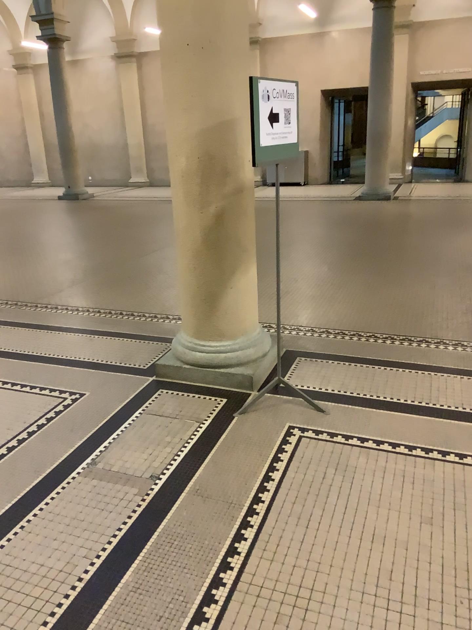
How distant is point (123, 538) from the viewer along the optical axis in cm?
214

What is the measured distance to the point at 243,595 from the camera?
1883 millimetres

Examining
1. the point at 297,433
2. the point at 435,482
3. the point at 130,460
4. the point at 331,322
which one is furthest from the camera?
the point at 331,322

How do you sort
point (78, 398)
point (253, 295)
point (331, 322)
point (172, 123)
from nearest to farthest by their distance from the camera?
point (172, 123), point (78, 398), point (253, 295), point (331, 322)

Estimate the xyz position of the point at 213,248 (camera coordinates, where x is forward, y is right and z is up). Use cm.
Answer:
(328, -13, 37)

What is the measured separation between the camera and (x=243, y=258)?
3.38 metres

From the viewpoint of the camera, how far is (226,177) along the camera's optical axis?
3.19m

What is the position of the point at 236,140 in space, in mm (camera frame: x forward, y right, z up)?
(3158, 6, 1014)

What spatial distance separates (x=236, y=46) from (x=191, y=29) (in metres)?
0.28

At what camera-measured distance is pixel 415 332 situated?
4.18 m

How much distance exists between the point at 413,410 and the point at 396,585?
4.20 feet

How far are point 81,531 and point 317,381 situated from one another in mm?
1779

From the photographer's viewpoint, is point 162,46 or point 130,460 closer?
point 130,460

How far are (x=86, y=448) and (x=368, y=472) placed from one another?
1475 millimetres

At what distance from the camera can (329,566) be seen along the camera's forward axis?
6.50 ft

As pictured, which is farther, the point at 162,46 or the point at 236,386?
the point at 236,386

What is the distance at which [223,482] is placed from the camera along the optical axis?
2484 millimetres

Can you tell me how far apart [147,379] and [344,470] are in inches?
62.6

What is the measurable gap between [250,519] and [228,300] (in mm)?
1513

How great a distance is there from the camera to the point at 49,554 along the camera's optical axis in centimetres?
208

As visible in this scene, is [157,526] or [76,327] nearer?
[157,526]

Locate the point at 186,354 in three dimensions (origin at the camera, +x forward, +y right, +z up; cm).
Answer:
(353, -33, -31)

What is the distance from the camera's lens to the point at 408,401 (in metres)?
3.12
